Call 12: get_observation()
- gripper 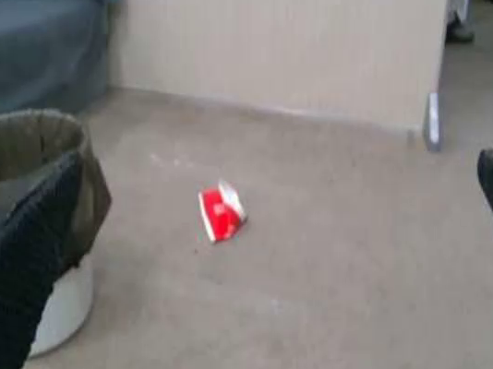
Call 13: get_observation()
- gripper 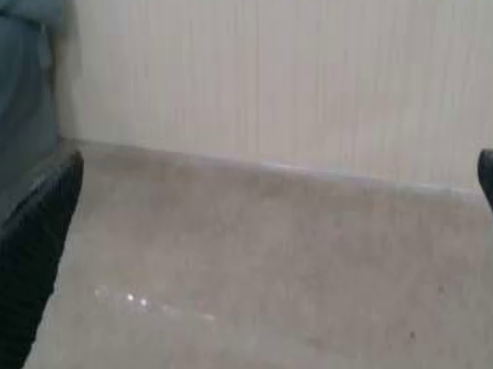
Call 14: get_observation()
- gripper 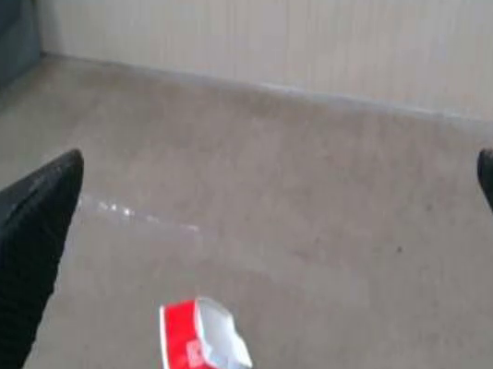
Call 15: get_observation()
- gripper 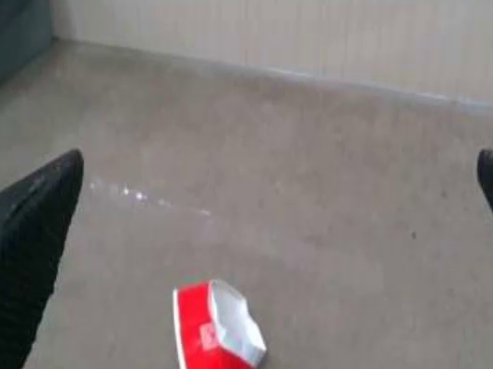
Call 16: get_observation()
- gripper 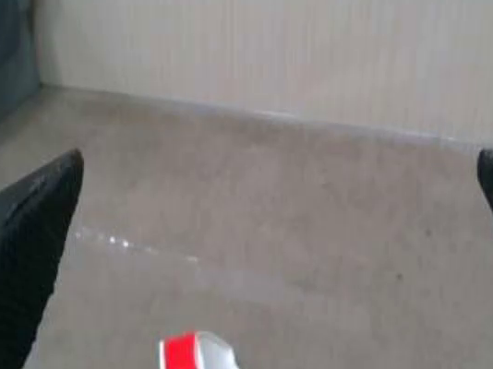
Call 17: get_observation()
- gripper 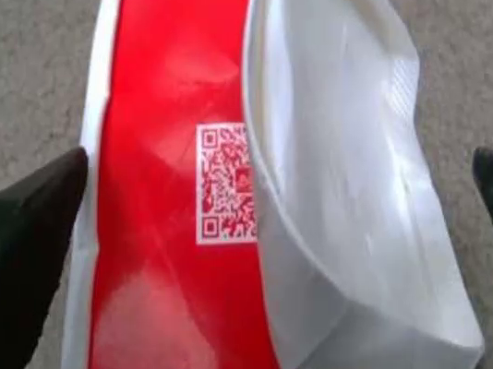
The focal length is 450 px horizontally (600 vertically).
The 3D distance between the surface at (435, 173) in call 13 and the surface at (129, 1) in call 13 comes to 0.79 m.
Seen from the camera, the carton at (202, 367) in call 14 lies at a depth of 0.54 m.
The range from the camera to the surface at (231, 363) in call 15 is 0.53 m.
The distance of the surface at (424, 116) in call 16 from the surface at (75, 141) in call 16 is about 0.80 m.
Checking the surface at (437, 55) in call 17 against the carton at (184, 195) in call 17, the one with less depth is the carton at (184, 195) in call 17.
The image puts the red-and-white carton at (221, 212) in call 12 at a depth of 1.10 m.
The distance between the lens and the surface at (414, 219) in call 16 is 0.83 m.
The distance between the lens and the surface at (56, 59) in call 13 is 1.22 m.
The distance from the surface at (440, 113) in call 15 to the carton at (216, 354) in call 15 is 0.70 m.
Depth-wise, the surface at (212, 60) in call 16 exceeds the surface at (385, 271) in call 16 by 0.36 m.
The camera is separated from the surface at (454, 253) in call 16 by 0.77 m.
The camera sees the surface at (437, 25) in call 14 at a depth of 0.94 m.
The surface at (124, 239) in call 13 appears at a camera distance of 0.95 m.
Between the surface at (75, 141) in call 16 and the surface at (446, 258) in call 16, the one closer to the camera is the surface at (446, 258) in call 16.
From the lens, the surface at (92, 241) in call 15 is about 0.71 m away.
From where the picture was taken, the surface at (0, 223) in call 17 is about 0.09 m away.
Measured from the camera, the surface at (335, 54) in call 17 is 0.13 m away.
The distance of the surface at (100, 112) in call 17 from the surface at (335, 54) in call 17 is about 0.07 m.
